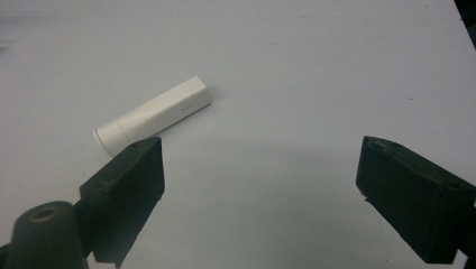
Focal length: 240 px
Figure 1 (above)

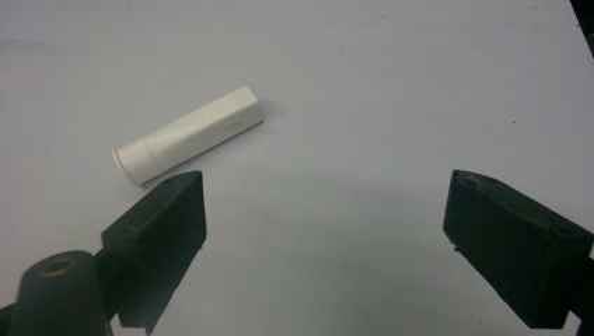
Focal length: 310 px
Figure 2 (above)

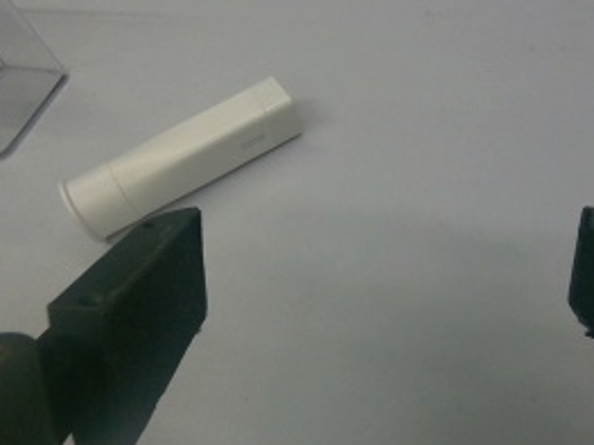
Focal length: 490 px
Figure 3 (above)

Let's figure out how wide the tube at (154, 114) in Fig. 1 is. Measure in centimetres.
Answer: 2.4
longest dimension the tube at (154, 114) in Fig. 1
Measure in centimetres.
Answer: 8.6
